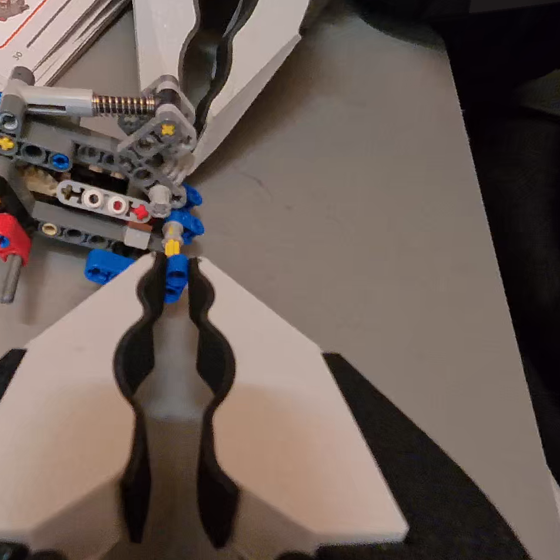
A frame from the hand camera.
Compute the depth difference, the spot at pixel <83, 190> minus the spot at pixel <332, 424>.
a) 6.1 cm
b) 2.9 cm
a
Compute the depth difference, the spot at pixel <438, 305> minus the spot at pixel <120, 496>.
a) 17.7 cm
b) 47.5 cm
c) 29.0 cm
a
Compute the depth difference, the spot at pixel <126, 196> minus the spot at pixel <361, 534>.
a) 8.3 cm
b) 5.0 cm
a
